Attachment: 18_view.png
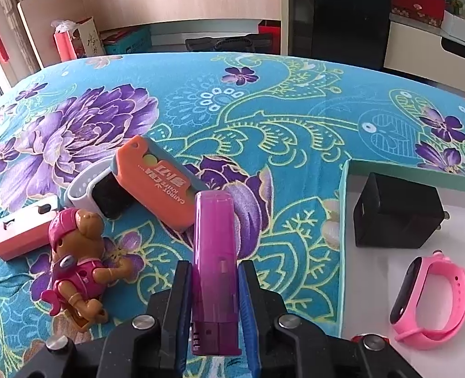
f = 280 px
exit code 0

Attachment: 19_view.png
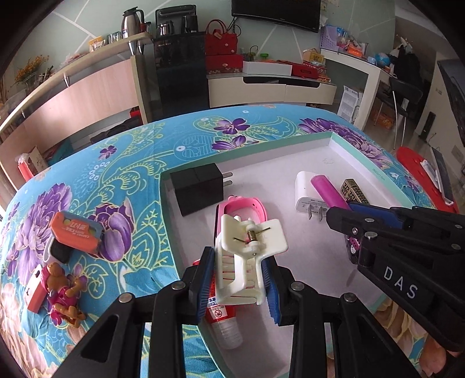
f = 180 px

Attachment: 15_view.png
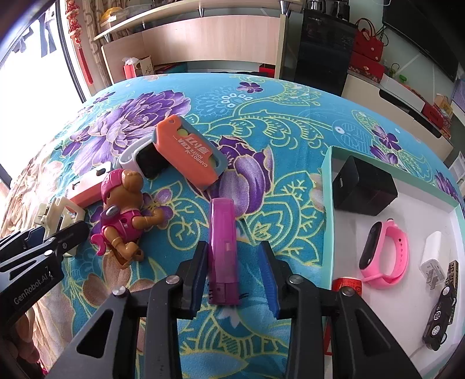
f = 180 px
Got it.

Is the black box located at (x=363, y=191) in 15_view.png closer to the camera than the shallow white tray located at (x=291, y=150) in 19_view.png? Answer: yes
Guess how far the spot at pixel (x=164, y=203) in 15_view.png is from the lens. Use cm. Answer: 14.7
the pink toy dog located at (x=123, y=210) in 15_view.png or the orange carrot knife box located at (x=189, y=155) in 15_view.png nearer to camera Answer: pink toy dog
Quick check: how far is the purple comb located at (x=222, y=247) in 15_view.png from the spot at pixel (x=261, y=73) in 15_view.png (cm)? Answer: 135.7
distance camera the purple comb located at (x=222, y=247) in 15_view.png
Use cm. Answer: 11.7
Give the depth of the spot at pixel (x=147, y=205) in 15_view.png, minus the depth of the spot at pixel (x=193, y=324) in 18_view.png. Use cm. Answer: 4.5
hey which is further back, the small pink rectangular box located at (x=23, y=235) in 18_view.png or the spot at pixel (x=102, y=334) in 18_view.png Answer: small pink rectangular box located at (x=23, y=235) in 18_view.png
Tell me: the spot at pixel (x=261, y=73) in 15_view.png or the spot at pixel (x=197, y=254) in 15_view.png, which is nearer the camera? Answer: spot at pixel (x=197, y=254) in 15_view.png
